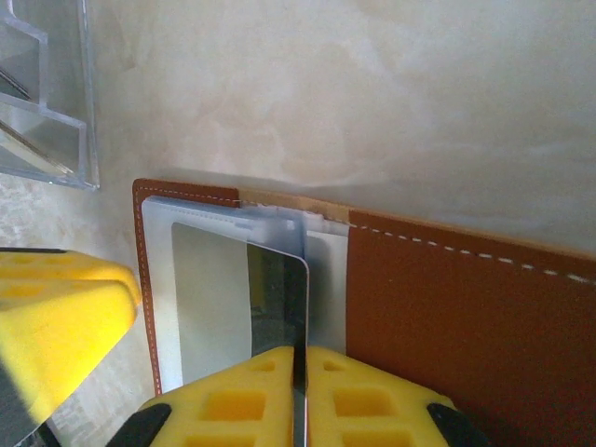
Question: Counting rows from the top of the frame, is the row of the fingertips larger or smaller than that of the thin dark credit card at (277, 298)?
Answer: Larger.

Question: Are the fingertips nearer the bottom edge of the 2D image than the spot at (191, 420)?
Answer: No.

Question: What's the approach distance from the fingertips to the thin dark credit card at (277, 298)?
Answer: 0.008 meters.

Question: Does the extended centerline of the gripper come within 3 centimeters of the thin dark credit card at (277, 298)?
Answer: Yes.

